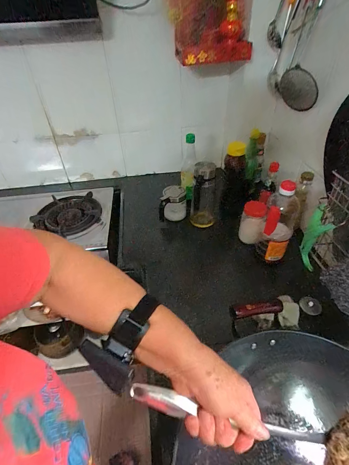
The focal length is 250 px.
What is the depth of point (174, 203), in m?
0.804
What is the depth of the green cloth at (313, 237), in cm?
55.9
